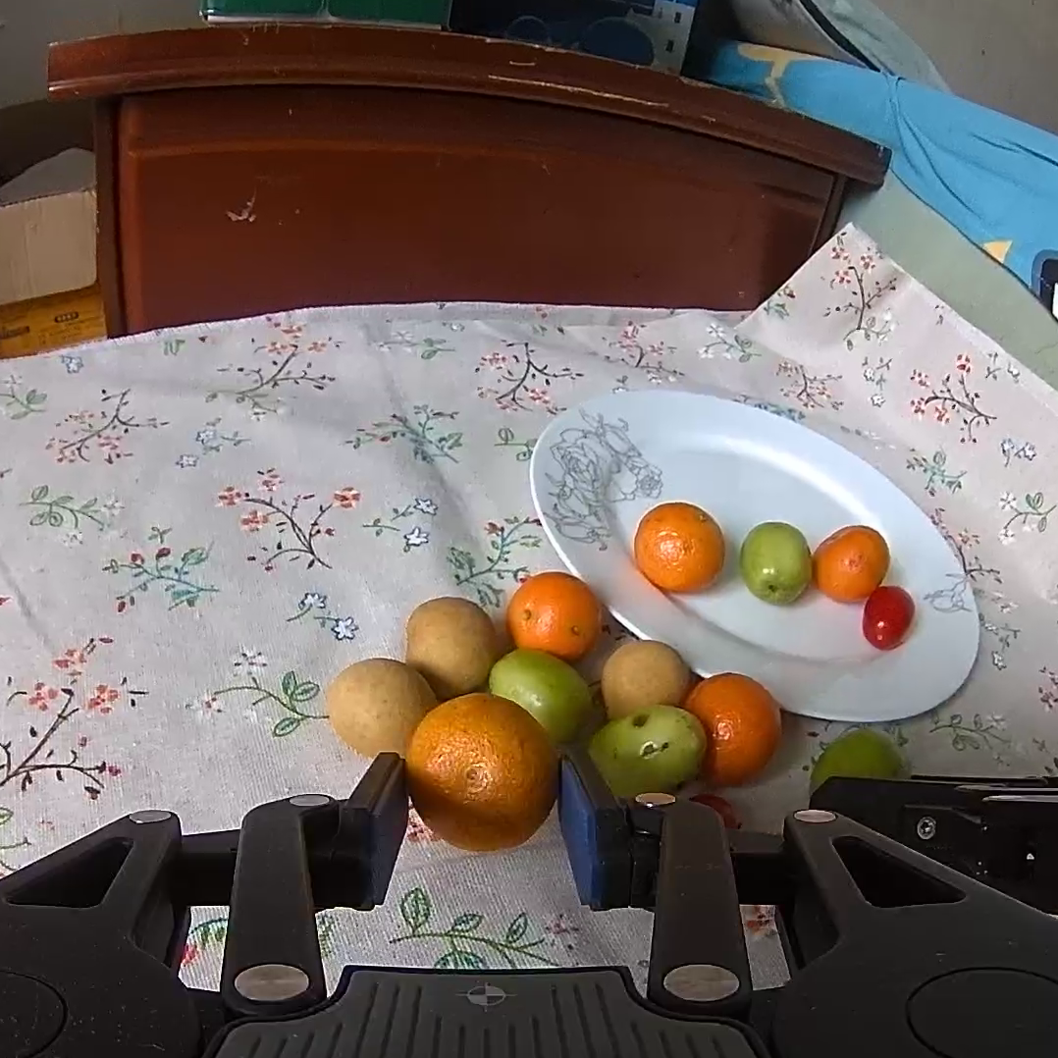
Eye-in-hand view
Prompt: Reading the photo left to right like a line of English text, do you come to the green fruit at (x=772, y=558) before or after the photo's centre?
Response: after

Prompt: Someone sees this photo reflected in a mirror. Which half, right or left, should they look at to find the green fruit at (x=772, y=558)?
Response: left

